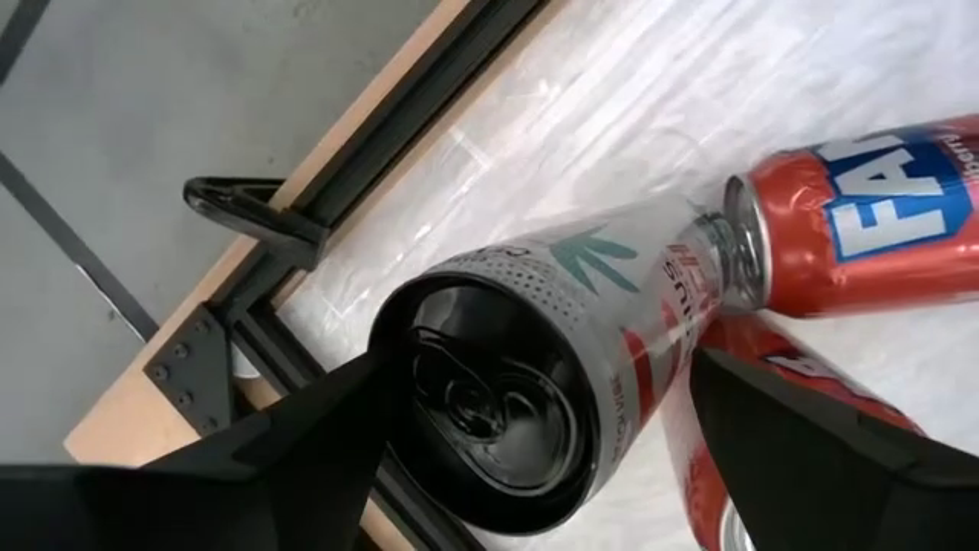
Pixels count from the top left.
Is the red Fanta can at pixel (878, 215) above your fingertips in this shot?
Yes.
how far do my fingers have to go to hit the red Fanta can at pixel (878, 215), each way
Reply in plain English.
Move 4.4 inches to the right, 0.9 inches up and 2.3 inches forward.
